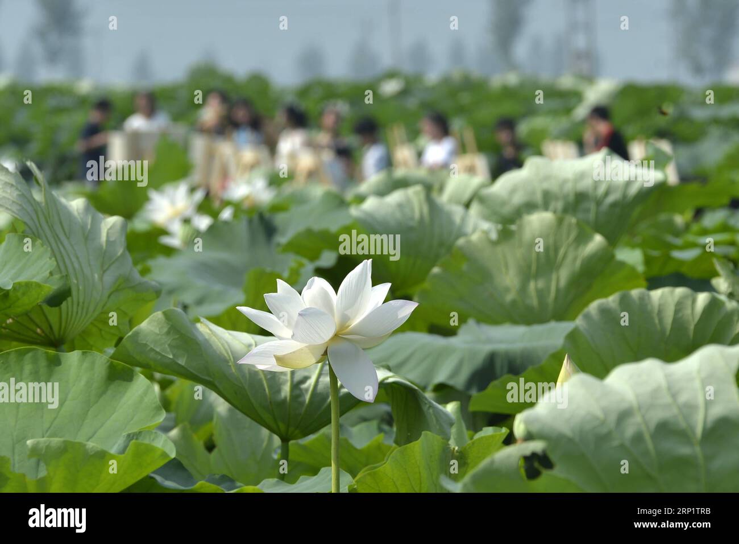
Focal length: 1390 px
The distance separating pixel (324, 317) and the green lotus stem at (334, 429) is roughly 0.14 metres.
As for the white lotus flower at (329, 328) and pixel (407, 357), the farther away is pixel (407, 357).
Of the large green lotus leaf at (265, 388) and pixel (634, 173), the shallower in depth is the large green lotus leaf at (265, 388).
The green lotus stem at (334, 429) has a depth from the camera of 1.69 metres.
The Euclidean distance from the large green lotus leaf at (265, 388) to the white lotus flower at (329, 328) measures 0.19 metres.
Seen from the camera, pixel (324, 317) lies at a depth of 1.65 metres.
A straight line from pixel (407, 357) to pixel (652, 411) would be 0.48 metres long.
